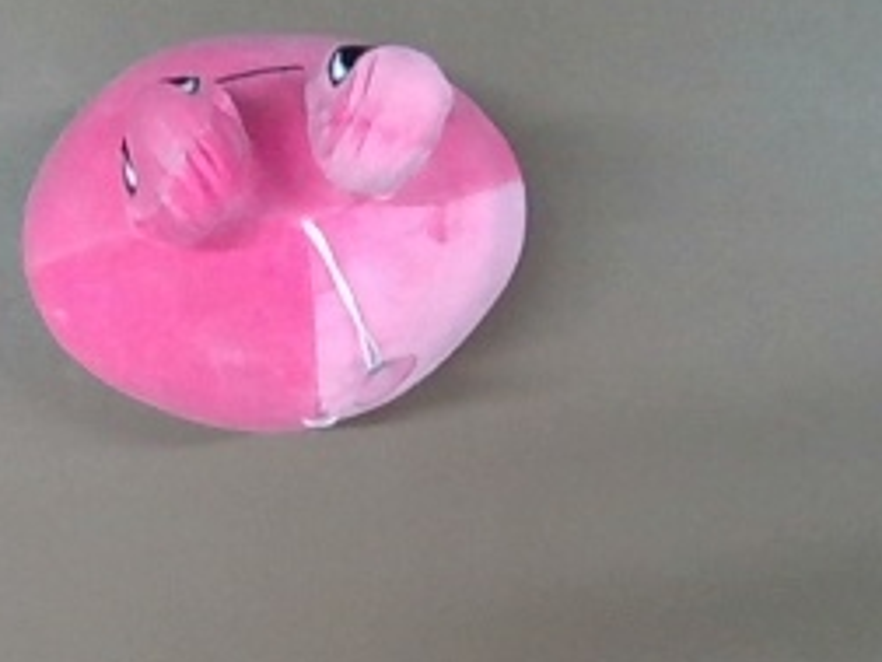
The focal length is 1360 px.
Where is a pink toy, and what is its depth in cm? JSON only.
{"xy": [271, 253], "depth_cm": 45.8}
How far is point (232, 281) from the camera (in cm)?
46.7
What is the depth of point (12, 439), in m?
0.612
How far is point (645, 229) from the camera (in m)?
0.588
